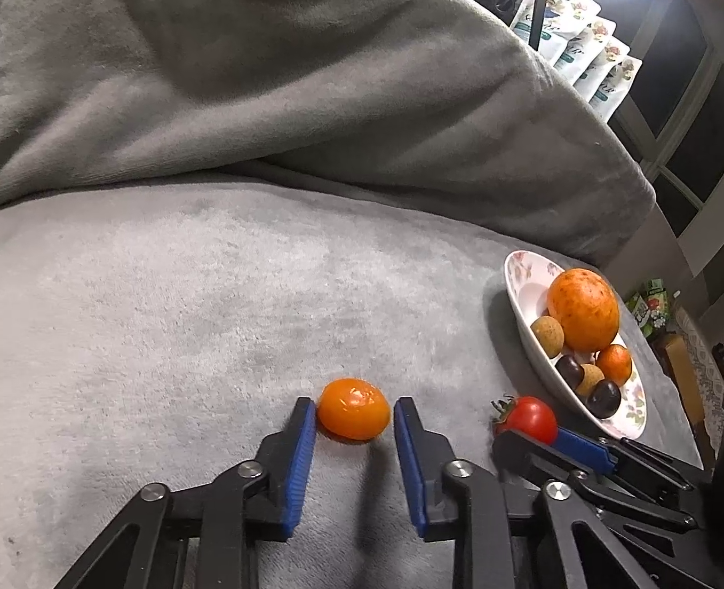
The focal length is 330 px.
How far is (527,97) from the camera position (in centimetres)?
21.7

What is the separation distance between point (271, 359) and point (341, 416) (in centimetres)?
4.0

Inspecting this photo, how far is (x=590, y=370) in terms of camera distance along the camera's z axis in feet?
0.619

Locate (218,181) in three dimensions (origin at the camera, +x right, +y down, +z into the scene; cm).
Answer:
(-9.6, -7.9, 19.9)

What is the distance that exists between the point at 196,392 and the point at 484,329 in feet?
0.573

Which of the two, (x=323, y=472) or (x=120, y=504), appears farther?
(x=323, y=472)

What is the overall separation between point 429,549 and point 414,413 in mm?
59

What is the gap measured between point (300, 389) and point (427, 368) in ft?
0.227

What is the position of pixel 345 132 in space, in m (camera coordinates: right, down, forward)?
(-0.011, -0.113, 0.208)

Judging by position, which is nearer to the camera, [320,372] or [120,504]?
[120,504]

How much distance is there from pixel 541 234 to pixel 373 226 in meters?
0.263

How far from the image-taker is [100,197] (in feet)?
0.492

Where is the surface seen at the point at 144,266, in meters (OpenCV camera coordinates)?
(-0.105, -0.016, 0.134)

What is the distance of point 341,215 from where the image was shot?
0.229 metres

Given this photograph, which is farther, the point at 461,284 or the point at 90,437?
the point at 461,284

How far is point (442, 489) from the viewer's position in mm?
71

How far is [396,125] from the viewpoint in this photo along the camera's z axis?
21.8 cm

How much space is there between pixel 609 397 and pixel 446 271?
0.486 feet

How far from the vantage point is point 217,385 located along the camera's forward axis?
0.114 metres

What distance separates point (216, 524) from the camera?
5.2 cm

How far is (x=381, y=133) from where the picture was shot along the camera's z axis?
22.3cm

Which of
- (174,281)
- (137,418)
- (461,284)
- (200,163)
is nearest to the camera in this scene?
(137,418)

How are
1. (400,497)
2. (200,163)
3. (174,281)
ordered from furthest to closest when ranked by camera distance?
(200,163), (174,281), (400,497)
